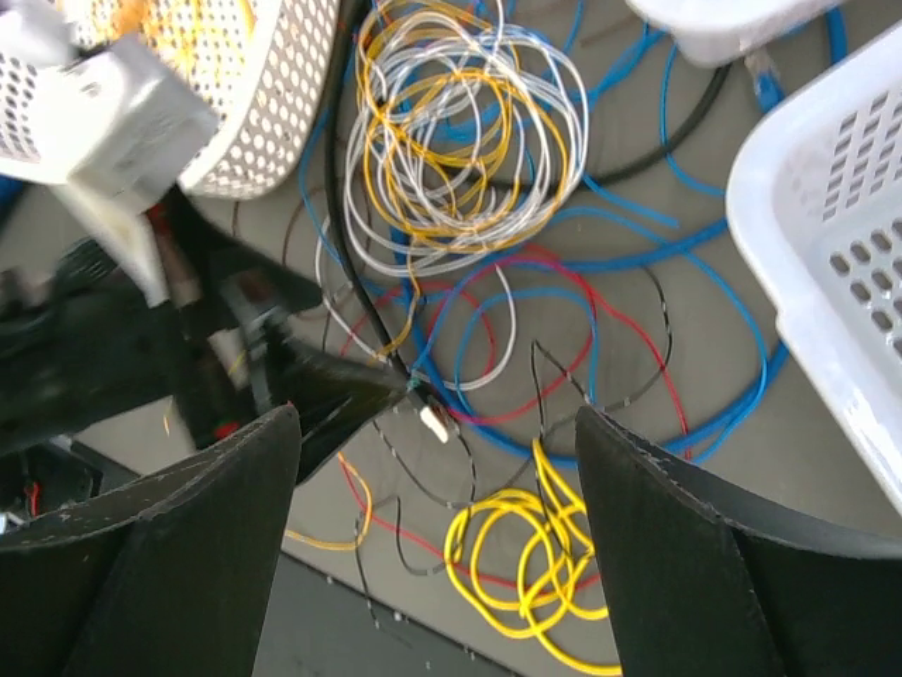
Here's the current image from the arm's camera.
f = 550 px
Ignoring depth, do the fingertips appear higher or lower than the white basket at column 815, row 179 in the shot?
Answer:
Lower.
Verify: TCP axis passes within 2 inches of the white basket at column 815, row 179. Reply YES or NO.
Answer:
NO
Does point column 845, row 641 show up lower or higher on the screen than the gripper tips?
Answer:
Lower.
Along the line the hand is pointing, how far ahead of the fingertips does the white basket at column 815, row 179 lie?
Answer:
About 10.2 centimeters.
